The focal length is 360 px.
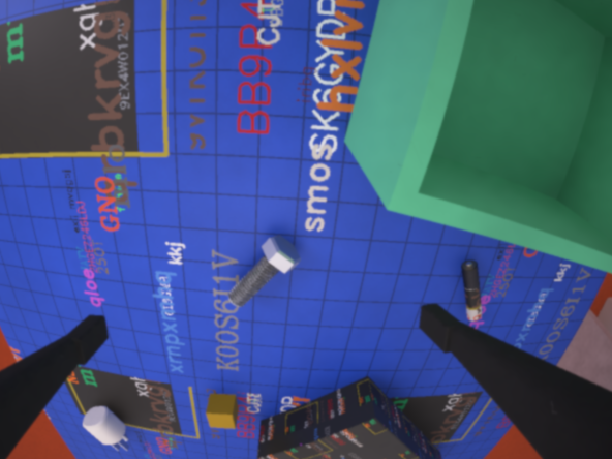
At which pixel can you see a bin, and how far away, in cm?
(534,111), 16.5 cm

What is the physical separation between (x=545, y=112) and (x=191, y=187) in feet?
0.661

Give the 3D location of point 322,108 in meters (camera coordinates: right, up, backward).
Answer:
(0.009, 0.058, -0.166)

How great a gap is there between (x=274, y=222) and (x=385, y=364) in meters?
0.137

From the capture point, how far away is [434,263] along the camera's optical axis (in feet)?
0.684

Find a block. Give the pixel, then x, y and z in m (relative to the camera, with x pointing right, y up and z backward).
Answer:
[222,410], at (-0.059, -0.137, -0.242)

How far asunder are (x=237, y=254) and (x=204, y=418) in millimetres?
173

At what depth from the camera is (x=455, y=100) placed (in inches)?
6.43

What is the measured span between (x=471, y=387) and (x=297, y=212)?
0.220m

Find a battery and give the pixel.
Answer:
(471, 289)

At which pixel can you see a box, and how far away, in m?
[346,435], 0.224 m

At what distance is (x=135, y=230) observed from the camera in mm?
191

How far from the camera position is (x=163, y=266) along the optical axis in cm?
20.3

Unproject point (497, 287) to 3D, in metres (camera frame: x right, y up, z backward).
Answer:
(0.131, -0.039, -0.220)

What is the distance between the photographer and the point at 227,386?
0.253 metres

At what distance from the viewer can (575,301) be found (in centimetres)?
23.3

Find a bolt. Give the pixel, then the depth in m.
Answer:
(266, 269), 0.188 m

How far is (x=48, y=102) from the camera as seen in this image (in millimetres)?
154

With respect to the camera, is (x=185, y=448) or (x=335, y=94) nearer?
(x=335, y=94)

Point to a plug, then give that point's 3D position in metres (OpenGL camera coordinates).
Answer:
(105, 427), at (-0.173, -0.181, -0.254)

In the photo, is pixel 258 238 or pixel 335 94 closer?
pixel 335 94

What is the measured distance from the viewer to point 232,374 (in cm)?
24.7

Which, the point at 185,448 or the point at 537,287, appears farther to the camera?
the point at 185,448
